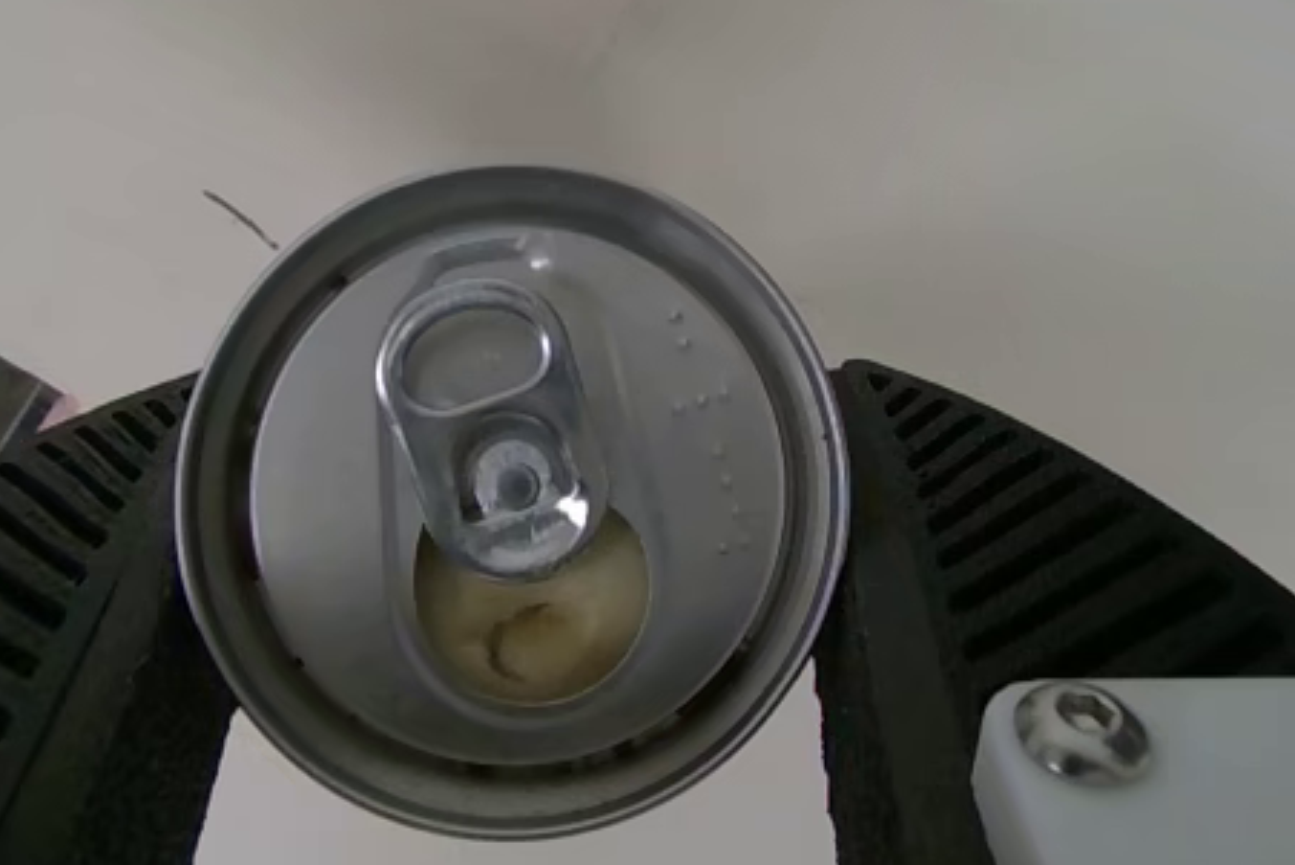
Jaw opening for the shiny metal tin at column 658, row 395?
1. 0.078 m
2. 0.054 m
2

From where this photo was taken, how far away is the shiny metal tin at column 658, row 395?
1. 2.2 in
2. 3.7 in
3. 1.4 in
2

